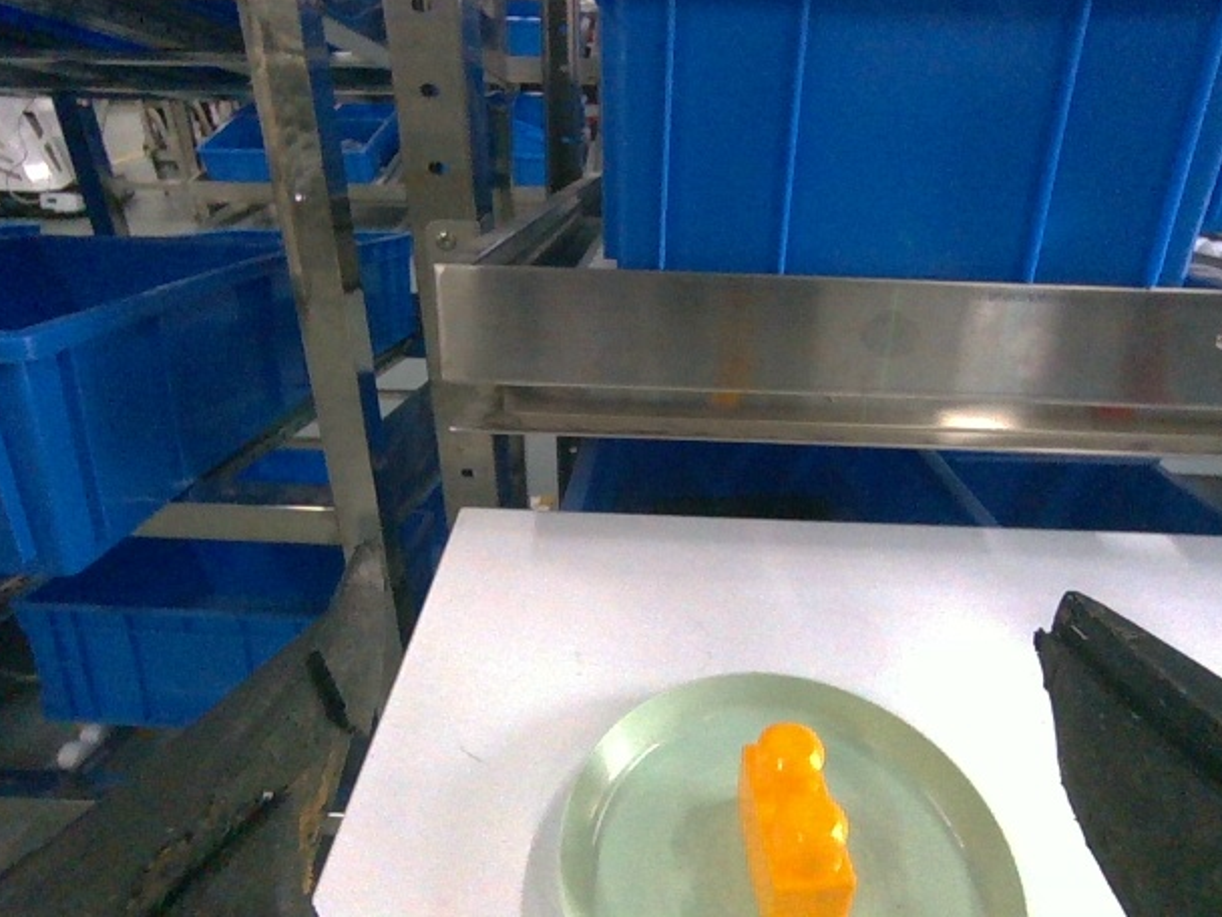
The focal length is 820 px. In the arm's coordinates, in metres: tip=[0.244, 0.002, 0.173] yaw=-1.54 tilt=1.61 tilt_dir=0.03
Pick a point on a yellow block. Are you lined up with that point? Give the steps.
Yellow block: pixel (794, 821)
Where the gripper would land, going straight down: below the picture
Gap right in the picture ≈ 0.053 m
Gap up in the picture ≈ 0.120 m
Picture right, in the arm's axes = (cos(yaw), sin(yaw)) = (cos(-1.54), sin(-1.54)) = (0.031, -1.000)
Picture up, in the arm's axes = (-sin(yaw), cos(yaw)) = (1.000, 0.031)
Move = gap right * picture right + gap up * picture up = 0.053 * (0.031, -1.000) + 0.120 * (1.000, 0.031) = (0.122, -0.049) m
Target = tip + move = (0.244, 0.002) + (0.122, -0.049) = (0.366, -0.047) m
Distance to move = sqrt(0.122^2 + (-0.049)^2) = 0.131 m
Lined up (within 0.02 m)? 0.131 >= 0.02, so no
